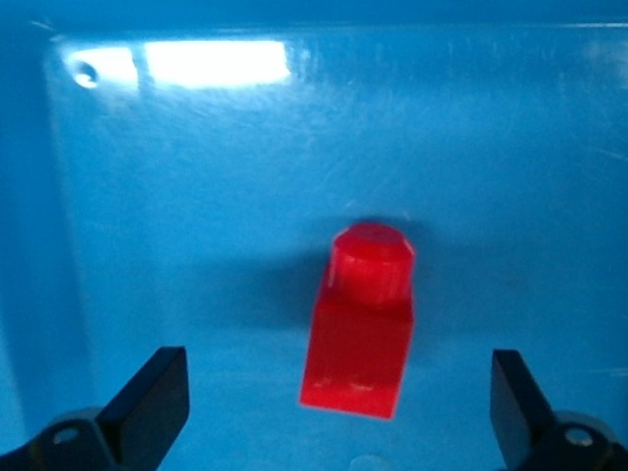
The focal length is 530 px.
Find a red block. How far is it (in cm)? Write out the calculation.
Location: (357, 327)
Edges: (347, 413), (380, 224)
Span in pixels = √((380 − 347)² + (413 − 224)²) = 192 px
Actual span ≈ 6.5 cm
Distance from the camera = focal length × actual span / span in pixels = 530 × 6.5 / 192 = 17.9 cm
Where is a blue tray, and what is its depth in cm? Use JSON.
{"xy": [14, 123], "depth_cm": 17.0}
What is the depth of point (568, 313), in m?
0.197
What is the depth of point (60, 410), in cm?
19.5
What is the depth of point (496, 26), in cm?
16.9
